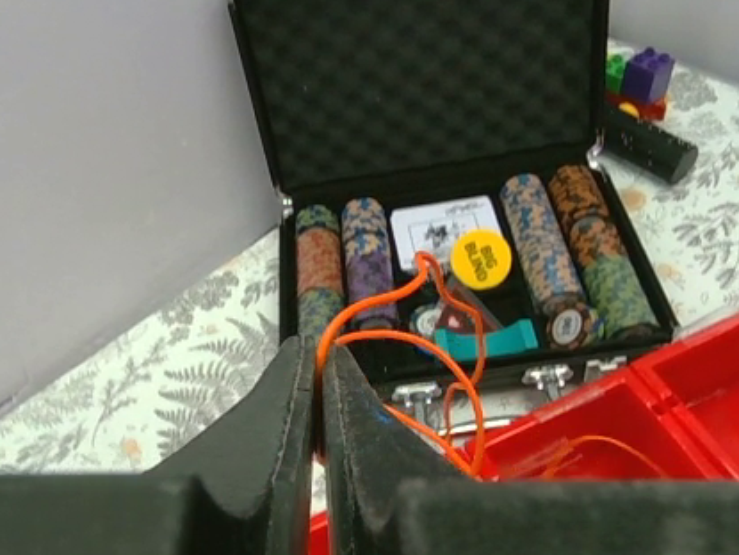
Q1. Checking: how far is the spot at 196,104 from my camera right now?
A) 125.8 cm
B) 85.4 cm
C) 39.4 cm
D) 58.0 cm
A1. D) 58.0 cm

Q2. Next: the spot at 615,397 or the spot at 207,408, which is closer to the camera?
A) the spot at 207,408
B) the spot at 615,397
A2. B) the spot at 615,397

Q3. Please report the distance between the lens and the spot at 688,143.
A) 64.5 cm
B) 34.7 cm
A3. A) 64.5 cm

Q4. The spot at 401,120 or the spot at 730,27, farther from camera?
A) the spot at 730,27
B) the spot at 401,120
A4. A) the spot at 730,27

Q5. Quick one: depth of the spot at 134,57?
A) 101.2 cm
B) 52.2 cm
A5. B) 52.2 cm

